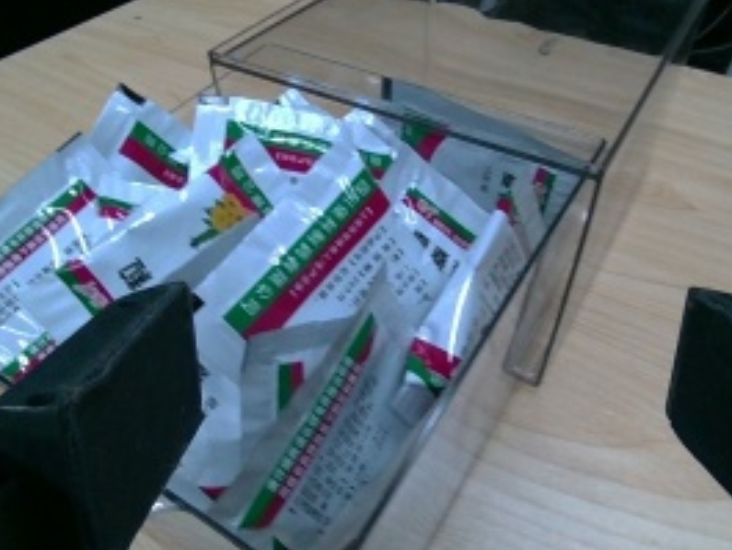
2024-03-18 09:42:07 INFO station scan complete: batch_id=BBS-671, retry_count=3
**Question:** how far is the box near [573, 241] from the point at [382, 95] in real life
Measure in centimetres. Format: JSON
**Answer:** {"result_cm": 9.1}

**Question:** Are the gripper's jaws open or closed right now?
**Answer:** The gripper is open, with a wide gap between its two dark jaws.

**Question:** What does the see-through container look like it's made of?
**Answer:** Clear plastic, possibly acrylic

**Question:** Under 27 centimetres from the camera, the box near [573, 241]? Format: JSON
**Answer:** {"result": true}

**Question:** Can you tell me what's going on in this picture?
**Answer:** Two dark gripper jaws are near a transparent container filled with white packets that have green and red stripes, on a light wood-grain surface.

**Question:** delta depth the point at [382, 95] vs the point at [725, 427], in centimetres? Format: JSON
**Answer:** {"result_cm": 14.8}

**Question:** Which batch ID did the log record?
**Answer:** BBS-671

